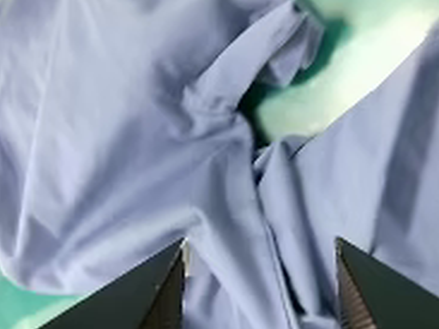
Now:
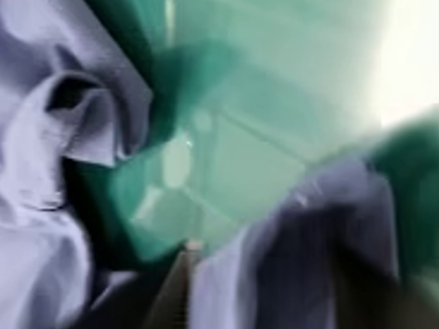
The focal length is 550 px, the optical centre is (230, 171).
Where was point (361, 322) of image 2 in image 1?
on the gripper
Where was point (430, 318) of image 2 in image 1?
on the gripper
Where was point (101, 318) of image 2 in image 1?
on the gripper
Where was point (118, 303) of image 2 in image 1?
on the gripper
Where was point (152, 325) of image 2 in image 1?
on the gripper
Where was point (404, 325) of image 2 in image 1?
on the gripper
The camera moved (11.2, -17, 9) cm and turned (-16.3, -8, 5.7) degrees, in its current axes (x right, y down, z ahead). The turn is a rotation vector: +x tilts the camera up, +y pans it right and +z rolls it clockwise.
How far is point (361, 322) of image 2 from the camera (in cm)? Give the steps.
In image 1: it moves with the camera, so can't triangulate
Depth by eye ~ 12.4 cm
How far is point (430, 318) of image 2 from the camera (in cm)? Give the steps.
In image 1: it moves with the camera, so can't triangulate
Depth by eye ~ 11.2 cm
